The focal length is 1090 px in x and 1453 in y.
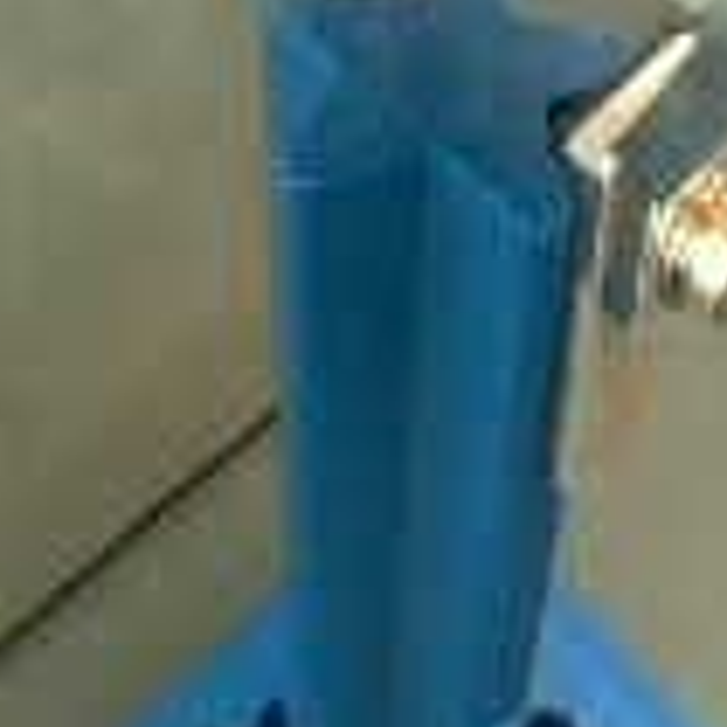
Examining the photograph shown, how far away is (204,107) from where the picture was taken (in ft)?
1.520

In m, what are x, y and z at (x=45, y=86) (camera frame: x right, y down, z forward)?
(-0.121, -0.078, 0.431)

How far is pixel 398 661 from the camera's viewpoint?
6.48 inches

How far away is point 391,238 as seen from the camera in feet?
0.410

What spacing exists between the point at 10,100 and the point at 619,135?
13.85 inches

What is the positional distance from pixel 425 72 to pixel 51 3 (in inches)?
13.37

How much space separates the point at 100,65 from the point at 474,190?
35.1cm

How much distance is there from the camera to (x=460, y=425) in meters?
0.135

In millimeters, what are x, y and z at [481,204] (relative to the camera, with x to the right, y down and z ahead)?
(13, -13, 118)

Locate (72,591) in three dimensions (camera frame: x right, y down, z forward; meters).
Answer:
(-0.117, 0.070, 0.439)

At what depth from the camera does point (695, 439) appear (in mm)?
476

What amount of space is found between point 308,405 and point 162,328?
1.080 ft

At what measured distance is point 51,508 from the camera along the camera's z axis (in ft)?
1.416

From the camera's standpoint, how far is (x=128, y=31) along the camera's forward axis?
17.62 inches

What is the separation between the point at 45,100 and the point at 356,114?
13.23 inches

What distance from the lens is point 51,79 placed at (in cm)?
43.3

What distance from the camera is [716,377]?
49.4 cm
